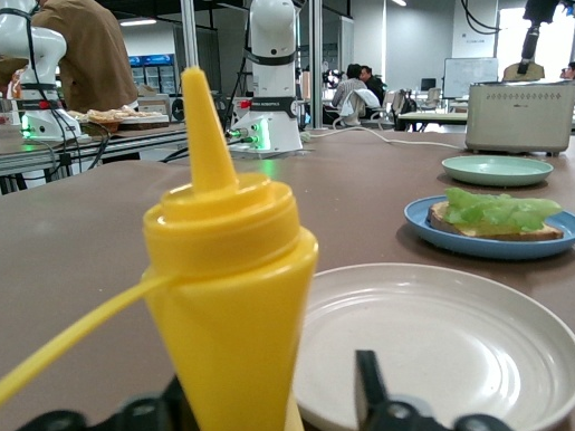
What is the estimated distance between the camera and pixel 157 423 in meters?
0.111

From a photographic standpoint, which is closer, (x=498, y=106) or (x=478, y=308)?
(x=478, y=308)

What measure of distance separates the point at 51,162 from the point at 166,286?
161.0 cm

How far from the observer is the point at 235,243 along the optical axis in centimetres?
8.9

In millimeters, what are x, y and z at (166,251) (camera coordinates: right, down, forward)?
(-24, 7, 89)

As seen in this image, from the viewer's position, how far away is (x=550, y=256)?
42.9 centimetres

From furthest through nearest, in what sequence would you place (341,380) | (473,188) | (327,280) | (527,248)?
(473,188), (527,248), (327,280), (341,380)

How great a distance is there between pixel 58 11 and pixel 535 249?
227.3 cm

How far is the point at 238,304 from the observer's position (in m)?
0.090

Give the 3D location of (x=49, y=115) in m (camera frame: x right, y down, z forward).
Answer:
(-0.852, -0.359, 1.594)

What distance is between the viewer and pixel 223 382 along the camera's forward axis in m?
0.102

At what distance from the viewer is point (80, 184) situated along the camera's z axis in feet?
2.724

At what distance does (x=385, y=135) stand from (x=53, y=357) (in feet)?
4.811

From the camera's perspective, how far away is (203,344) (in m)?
0.096

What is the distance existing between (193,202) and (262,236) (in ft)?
0.052

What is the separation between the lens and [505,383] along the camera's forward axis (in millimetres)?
241

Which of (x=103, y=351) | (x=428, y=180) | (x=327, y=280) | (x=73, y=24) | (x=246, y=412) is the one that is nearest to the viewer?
(x=246, y=412)

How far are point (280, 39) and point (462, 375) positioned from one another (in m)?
0.991

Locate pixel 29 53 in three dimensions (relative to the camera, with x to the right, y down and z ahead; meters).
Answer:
(-0.867, -0.548, 1.496)

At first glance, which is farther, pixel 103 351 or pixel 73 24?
pixel 73 24

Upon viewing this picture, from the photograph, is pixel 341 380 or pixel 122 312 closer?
pixel 341 380

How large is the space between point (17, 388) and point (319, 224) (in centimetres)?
46.8

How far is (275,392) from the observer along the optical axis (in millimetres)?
106
